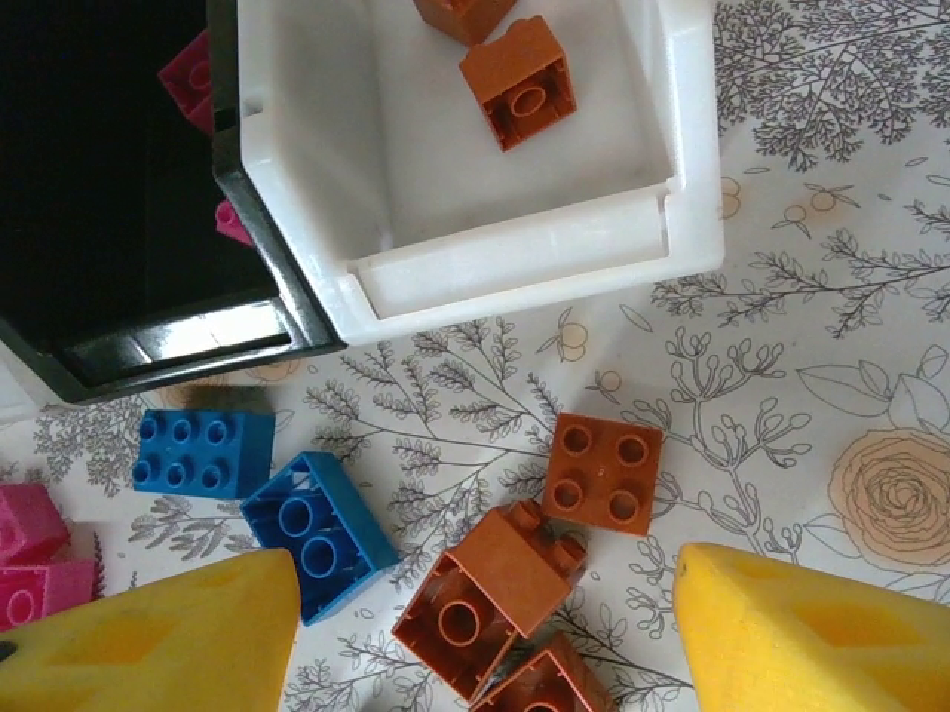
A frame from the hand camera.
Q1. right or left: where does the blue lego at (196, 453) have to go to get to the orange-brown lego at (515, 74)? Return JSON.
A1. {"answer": "right"}

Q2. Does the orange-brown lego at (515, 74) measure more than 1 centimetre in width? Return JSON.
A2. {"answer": true}

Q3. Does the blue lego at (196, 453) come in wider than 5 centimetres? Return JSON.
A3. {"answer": false}

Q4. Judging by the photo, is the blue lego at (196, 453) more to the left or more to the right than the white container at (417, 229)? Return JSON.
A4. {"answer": "left"}

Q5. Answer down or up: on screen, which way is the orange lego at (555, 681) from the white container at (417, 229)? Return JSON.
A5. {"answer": "down"}

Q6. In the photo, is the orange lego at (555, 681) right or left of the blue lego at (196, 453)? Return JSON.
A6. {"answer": "right"}

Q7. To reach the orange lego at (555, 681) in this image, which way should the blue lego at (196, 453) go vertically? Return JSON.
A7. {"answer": "down"}

